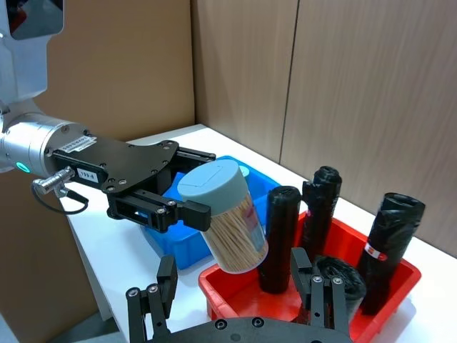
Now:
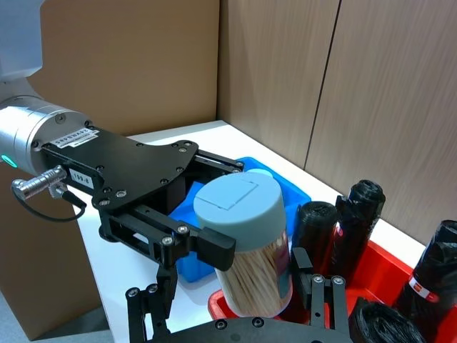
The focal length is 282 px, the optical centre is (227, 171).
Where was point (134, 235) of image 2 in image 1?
[135, 212]
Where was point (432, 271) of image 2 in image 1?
[380, 235]
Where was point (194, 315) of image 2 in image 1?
[187, 296]
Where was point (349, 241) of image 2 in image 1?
[317, 220]
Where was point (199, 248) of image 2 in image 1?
[184, 216]
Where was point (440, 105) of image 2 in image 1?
[385, 99]
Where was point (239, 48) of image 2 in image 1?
[212, 56]
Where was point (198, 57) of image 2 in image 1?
[174, 66]
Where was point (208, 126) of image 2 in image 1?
[189, 129]
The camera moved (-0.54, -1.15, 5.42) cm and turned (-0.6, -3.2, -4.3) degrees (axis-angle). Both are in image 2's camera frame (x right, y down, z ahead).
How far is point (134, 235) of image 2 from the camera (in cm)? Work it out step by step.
In image 1: (135, 212)
Lens distortion: small
Without the rotation = (135, 212) rotated by (0.6, 3.2, 4.3) degrees = (150, 202)
Disparity in y = 202 - 235 = -33 px
Pixels from centre = 202 - 171 = 31 px
Depth = (focal length · move down - pixels from centre · move ahead) / disparity = (282 · (-1.15) - 31 · 5.42) / (-33) = (-324.3 - 168.02) / (-33) = -492.32 / (-33) = 14.9 cm
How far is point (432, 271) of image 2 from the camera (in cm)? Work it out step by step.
In image 1: (380, 235)
Lens distortion: small
Without the rotation = (380, 235) rotated by (0.6, 3.2, 4.3) degrees = (395, 246)
Disparity in x = 395 - 432 = -37 px
Pixels from centre = 395 - 227 = 168 px
Depth = (focal length · move right - pixels from centre · move ahead) / disparity = (282 · (-0.54) - 168 · 5.42) / (-37) = (-152.28 - 910.56) / (-37) = -1062.84 / (-37) = 28.7 cm
